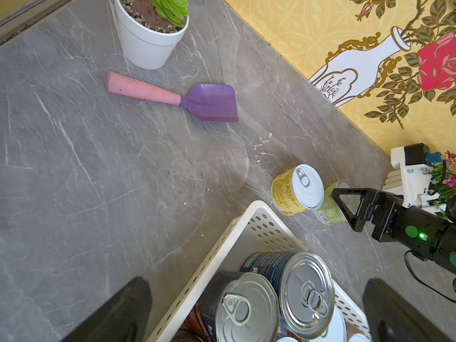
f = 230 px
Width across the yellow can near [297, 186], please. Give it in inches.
3.7 in
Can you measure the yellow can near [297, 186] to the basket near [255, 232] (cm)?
10.0 cm
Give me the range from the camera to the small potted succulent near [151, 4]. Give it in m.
0.285 m
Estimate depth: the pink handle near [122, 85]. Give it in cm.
30.5 cm
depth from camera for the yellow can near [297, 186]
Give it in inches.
14.9 in
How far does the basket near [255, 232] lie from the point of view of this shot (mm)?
356 mm
